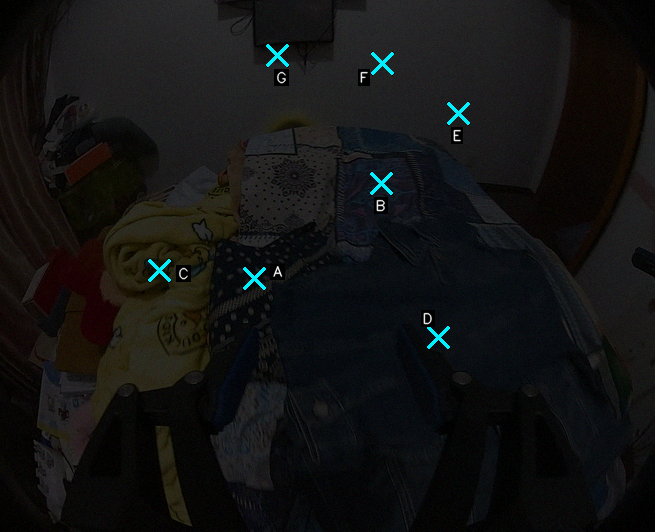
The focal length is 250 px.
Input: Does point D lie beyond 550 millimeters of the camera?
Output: no
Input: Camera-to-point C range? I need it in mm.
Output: 342 millimeters
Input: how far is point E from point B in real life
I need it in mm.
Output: 1297 millimeters
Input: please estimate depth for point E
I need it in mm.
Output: 1268 millimeters
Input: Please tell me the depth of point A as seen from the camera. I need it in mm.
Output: 375 millimeters
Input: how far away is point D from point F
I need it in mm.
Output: 1418 millimeters
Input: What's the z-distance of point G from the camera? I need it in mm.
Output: 945 millimeters
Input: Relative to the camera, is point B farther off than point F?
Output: no
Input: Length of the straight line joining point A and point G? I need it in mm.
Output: 1247 millimeters
